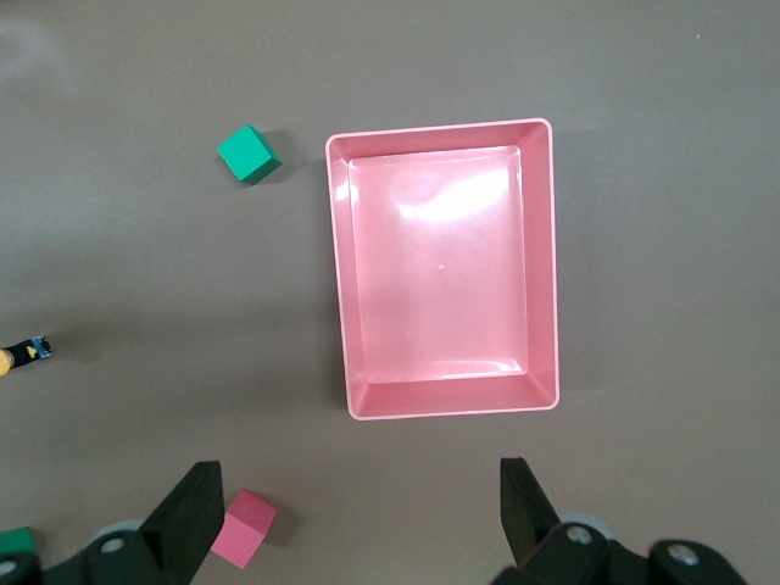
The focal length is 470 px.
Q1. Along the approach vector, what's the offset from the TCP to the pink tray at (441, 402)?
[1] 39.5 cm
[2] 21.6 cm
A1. 1

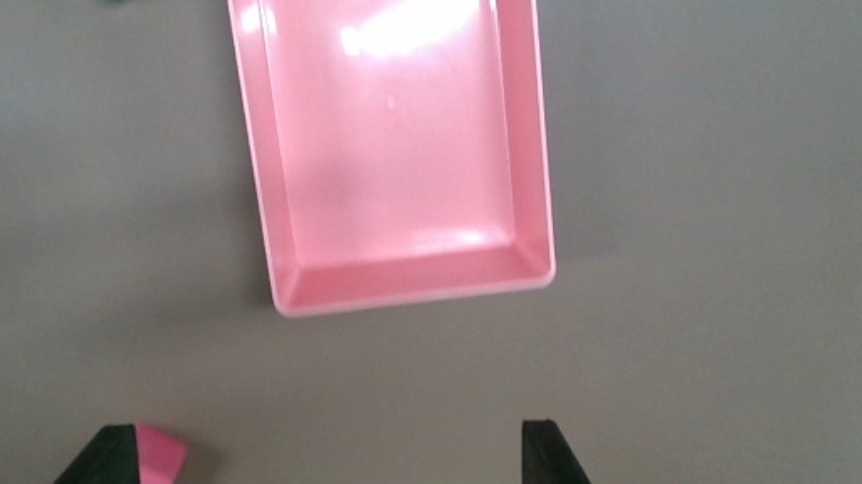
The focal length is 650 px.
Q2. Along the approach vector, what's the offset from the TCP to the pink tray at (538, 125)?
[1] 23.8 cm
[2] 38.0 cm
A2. 2

